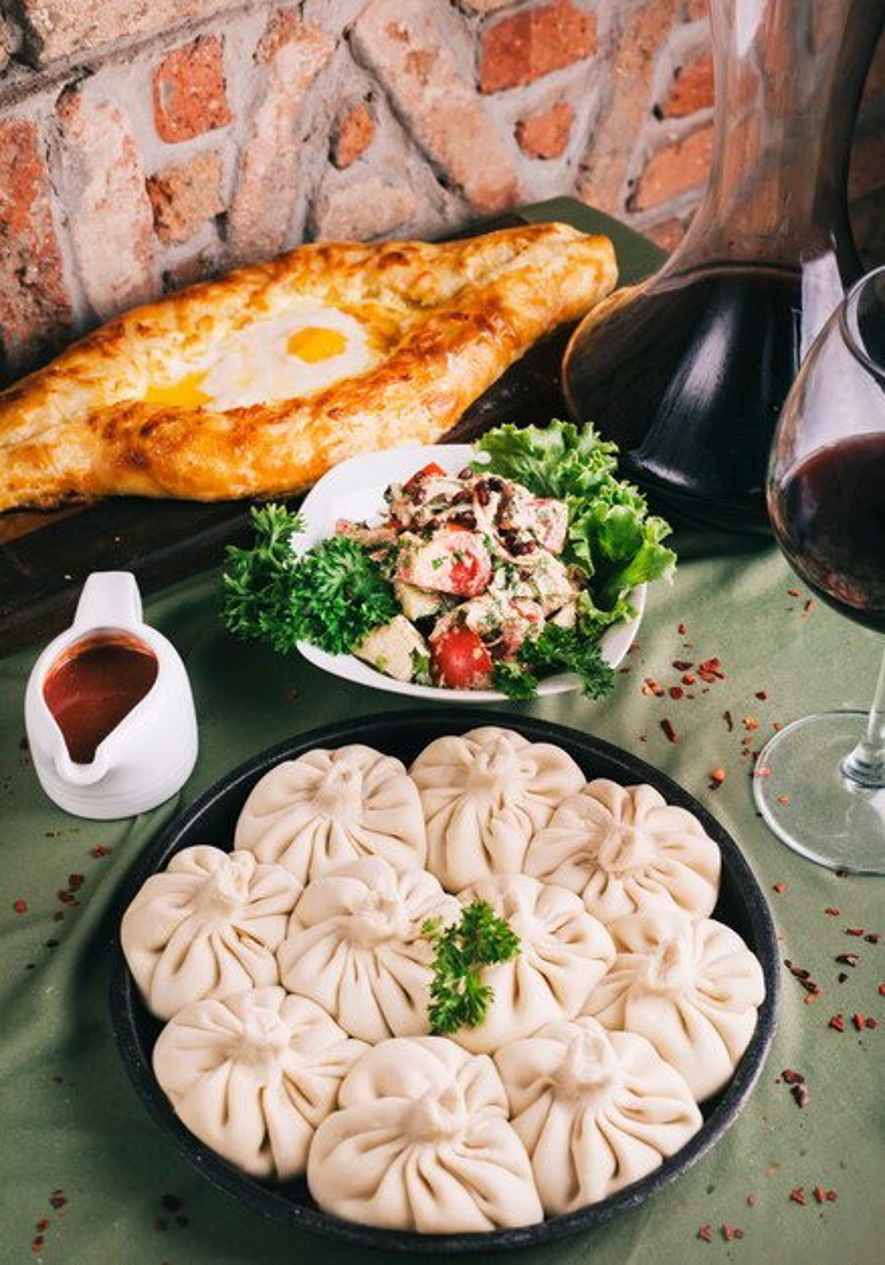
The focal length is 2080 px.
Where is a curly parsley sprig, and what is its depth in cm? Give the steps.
Pixel: (304, 589)
Endpoints: (227, 570), (397, 611)
Span in the image = sqrt((397 - 227)^2 + (611 - 570)^2) = 175 px
Real span: about 7.5 cm
Depth = focal length * real span / span in the image = 2080 * 7.5 / 175 = 89.1 cm
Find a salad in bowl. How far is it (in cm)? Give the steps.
Pixel: (457, 568)
Endpoints: (227, 589), (671, 552)
Span in the image = sqrt((671 - 227)^2 + (589 - 552)^2) = 446 px
Real span: about 19.3 cm
Depth = focal length * real span / span in the image = 2080 * 19.3 / 446 = 90.0 cm
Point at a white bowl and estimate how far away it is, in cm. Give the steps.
Pixel: (366, 506)
Endpoints: (322, 477), (564, 692)
Span in the image = sqrt((564 - 322)^2 + (692 - 477)^2) = 324 px
Real span: about 15.0 cm
Depth = focal length * real span / span in the image = 2080 * 15.0 / 324 = 96.3 cm
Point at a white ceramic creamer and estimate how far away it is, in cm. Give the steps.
Pixel: (110, 708)
Endpoints: (108, 572), (112, 817)
Span in the image = sqrt((112 - 108)^2 + (817 - 572)^2) = 245 px
Real span: about 10.0 cm
Depth = focal length * real span / span in the image = 2080 * 10.0 / 245 = 84.9 cm
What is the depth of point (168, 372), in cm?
103.3
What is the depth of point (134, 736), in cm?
83.2
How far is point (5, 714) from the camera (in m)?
0.91
